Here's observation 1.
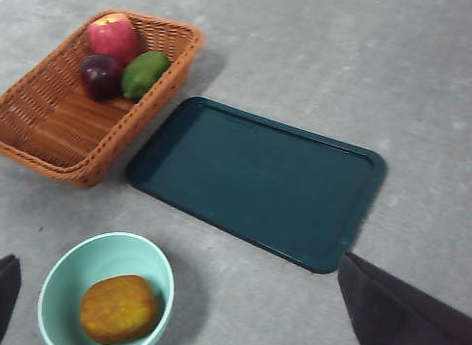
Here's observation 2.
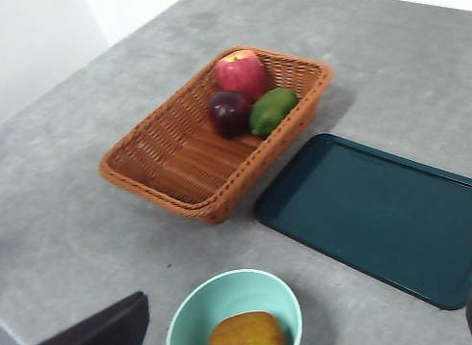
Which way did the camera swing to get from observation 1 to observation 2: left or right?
left
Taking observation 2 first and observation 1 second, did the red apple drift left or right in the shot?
left
